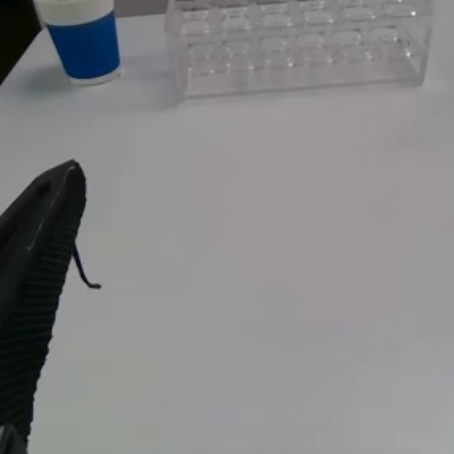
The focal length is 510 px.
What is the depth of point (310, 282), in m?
0.311
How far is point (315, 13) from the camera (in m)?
0.468
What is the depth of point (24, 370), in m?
0.082
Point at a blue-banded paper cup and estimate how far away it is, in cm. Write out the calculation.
Pixel: (78, 19)
Opposite edges: (52, 38), (114, 26)
Span in the image = √((114 - 52)² + (38 - 26)²) = 63 px
Actual span ≈ 6.2 cm
Depth = focal length · actual span / span in the image = 510 · 6.2 / 63 = 50.2 cm
